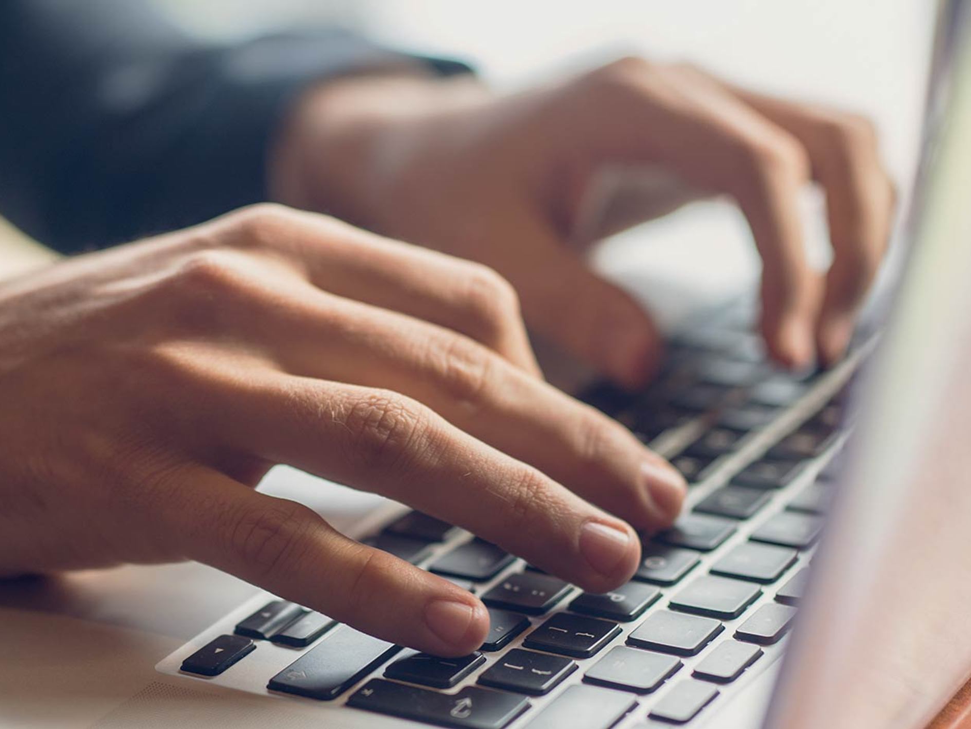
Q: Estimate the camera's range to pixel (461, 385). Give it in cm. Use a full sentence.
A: Pixel (461, 385) appears at a camera distance of 28.3 centimeters.
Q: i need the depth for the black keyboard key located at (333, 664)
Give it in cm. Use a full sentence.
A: The camera is separated from the black keyboard key located at (333, 664) by 23.6 centimeters.
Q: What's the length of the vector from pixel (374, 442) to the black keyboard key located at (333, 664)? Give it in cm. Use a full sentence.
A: The distance from pixel (374, 442) to the black keyboard key located at (333, 664) is 4.1 centimeters.
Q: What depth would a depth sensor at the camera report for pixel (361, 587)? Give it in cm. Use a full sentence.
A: Along the camera's viewing axis, pixel (361, 587) is 24.1 centimeters out.
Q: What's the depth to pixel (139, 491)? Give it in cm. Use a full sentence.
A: The camera is separated from pixel (139, 491) by 26.2 centimeters.
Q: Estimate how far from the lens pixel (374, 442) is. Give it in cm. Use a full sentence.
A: Along the camera's viewing axis, pixel (374, 442) is 26.1 centimeters out.
